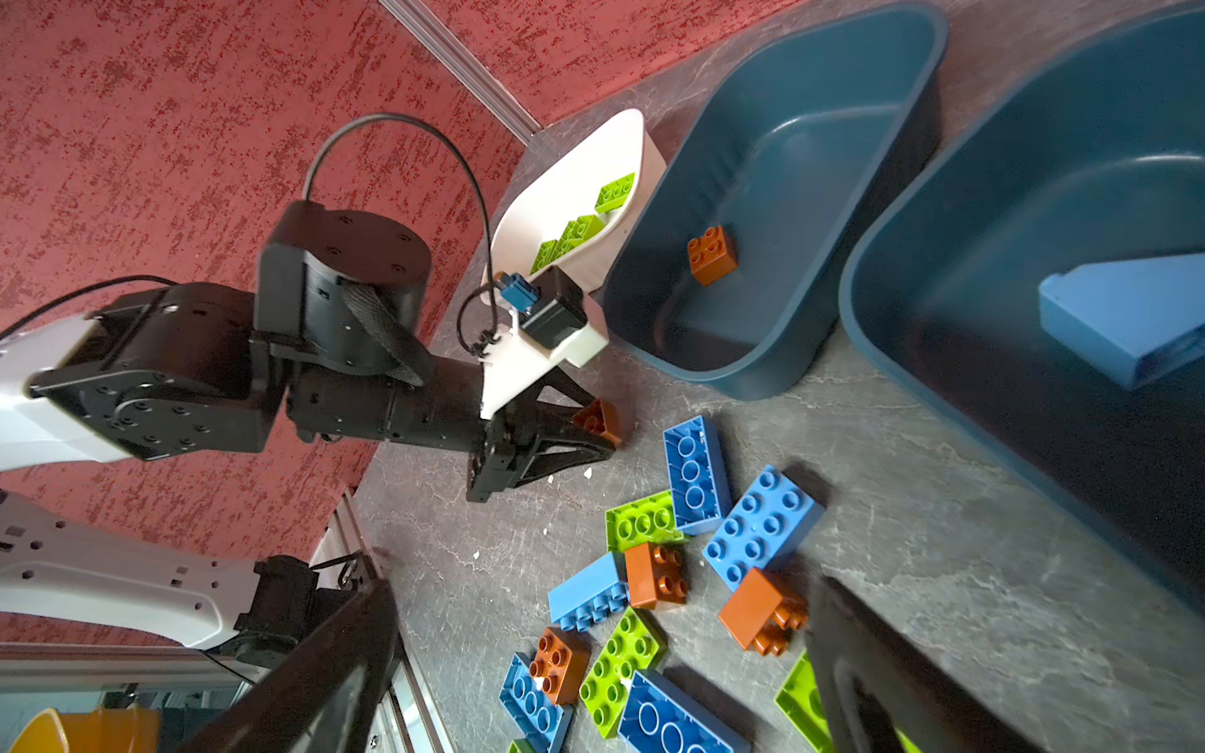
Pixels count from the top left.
1. If the arm carries something sideways from the blue lego at (592, 594) to the blue brick at (776, 513), which direction does it move across the picture, left or right?
A: right
B: left
A
2. Would shifting the blue lego at (592, 594) a little to the right in the picture bring it closer to the blue brick at (776, 513) there?
A: yes
B: no
A
